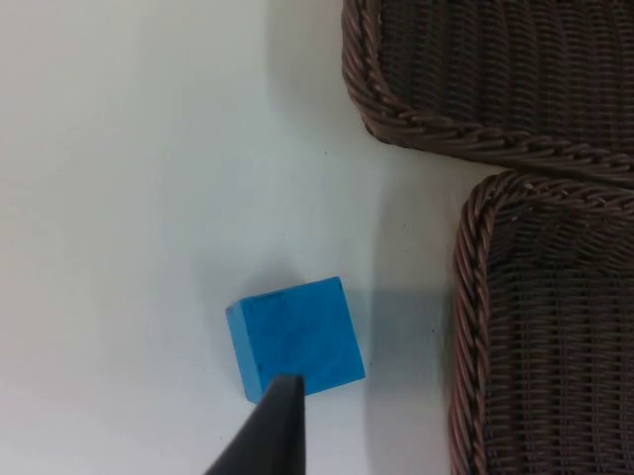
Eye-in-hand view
Question: depth check: the spot at pixel (x=428, y=167) vs the blue cube @ (x=295, y=337), which is farther
Answer: the spot at pixel (x=428, y=167)

Question: How distant is the blue cube @ (x=295, y=337) from the spot at pixel (x=504, y=142)? (Unit: cm) Roughly is fine. Spell it out.
Answer: fourteen centimetres

Question: Along the viewing direction, how far away is the spot at pixel (x=105, y=280)? (Unit: cm) Roughly is fine. Spell it out.
Answer: thirty centimetres

Question: Say how far the spot at pixel (x=428, y=167) is from the spot at pixel (x=390, y=97). (Unit: cm) Roughly is fine. Spell it out.
Answer: nine centimetres

Question: distance from camera to the spot at pixel (x=287, y=122)? (Unit: cm) Roughly is fine. Spell it out.
Answer: thirty-five centimetres

Question: Need depth of the spot at pixel (x=527, y=338) from the camera. (Unit: cm) Roughly is fine. Spell it out.
Answer: thirty-five centimetres

Question: How far does the camera sit from the spot at pixel (x=175, y=109)? (Unit: cm) Roughly is fine. Spell it out.
Answer: thirty-three centimetres

Question: Looking at this photo, what's the depth of the spot at pixel (x=390, y=97)? (Unit: cm) Roughly is fine. Spell it out.
Answer: twenty-nine centimetres

